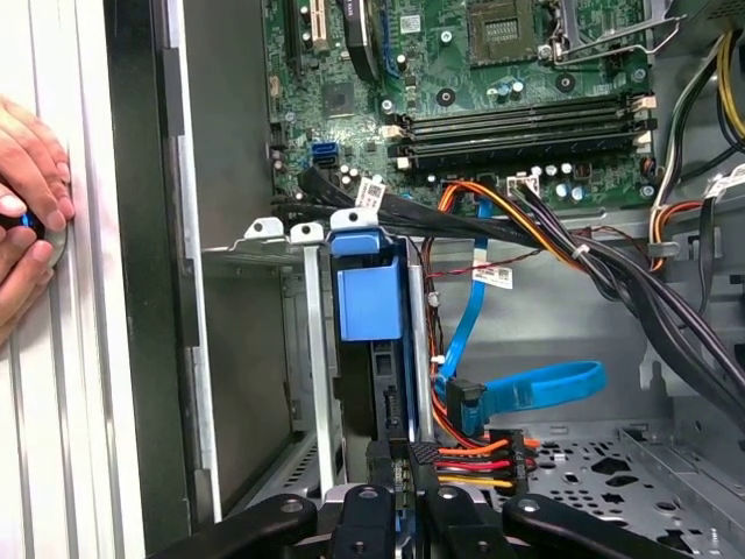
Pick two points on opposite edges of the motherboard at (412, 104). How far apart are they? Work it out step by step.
True span ≈ 24.1 cm
Edges: (270, 104), (654, 104)
Apparent span = 654 - 270 = 384 px
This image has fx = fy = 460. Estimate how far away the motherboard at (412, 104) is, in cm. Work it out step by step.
Depth = focal length * true span / apparent span = 460 * 24.1 / 384 = 28.9 cm
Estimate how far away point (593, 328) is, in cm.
30.9
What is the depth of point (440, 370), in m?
0.246
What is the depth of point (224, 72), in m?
0.244
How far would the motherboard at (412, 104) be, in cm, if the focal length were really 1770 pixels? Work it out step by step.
Depth = focal length * true span / apparent span = 1770 * 24.1 / 384 = 111.1 cm
